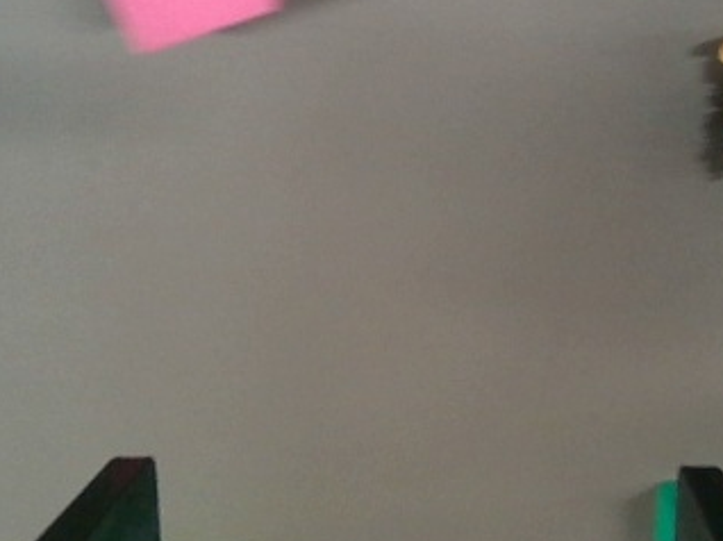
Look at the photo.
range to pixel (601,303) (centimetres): 49
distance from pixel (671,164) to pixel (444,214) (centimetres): 12
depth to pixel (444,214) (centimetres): 46
